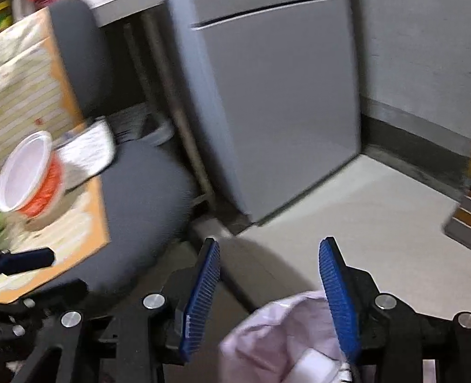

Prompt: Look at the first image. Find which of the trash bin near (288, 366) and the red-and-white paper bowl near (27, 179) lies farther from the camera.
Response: Out of the trash bin near (288, 366) and the red-and-white paper bowl near (27, 179), the one further from the camera is the red-and-white paper bowl.

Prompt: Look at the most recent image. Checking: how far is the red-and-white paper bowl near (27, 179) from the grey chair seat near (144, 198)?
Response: Measured point to point, the red-and-white paper bowl near (27, 179) and the grey chair seat near (144, 198) are 262 millimetres apart.

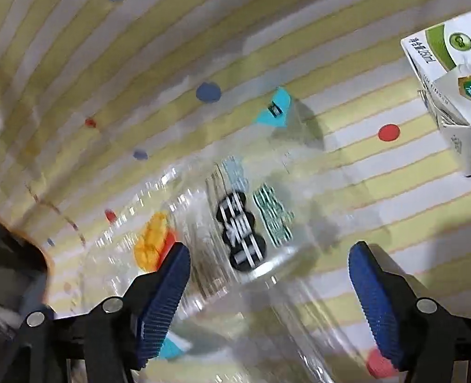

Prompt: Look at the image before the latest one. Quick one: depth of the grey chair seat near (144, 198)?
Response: The z-distance from the camera to the grey chair seat near (144, 198) is 334 millimetres.

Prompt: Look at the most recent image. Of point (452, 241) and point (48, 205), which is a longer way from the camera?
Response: Between point (452, 241) and point (48, 205), the more distant from the lens is point (48, 205).

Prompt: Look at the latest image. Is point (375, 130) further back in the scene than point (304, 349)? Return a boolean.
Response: True

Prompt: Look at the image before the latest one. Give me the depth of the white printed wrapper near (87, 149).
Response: The depth of the white printed wrapper near (87, 149) is 440 millimetres.

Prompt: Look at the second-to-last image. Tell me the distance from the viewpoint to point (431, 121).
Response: Along the camera's viewing axis, point (431, 121) is 731 millimetres out.

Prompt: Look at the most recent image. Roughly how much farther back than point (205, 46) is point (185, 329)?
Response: How much farther point (185, 329) is than point (205, 46) from the camera: 25 millimetres.

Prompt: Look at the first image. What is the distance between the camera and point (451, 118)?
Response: Seen from the camera, point (451, 118) lies at a depth of 661 millimetres.

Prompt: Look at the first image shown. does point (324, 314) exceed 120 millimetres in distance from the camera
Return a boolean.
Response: True

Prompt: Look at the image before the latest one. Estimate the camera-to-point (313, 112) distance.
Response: The depth of point (313, 112) is 785 millimetres.

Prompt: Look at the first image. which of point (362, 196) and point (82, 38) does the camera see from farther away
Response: Between point (362, 196) and point (82, 38), the one lying at greater depth is point (362, 196).

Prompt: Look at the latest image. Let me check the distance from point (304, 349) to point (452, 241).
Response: Straight-line distance, point (304, 349) to point (452, 241): 73 millimetres.

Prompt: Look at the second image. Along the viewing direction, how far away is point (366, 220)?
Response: Looking through the camera, point (366, 220) is about 118 millimetres away.

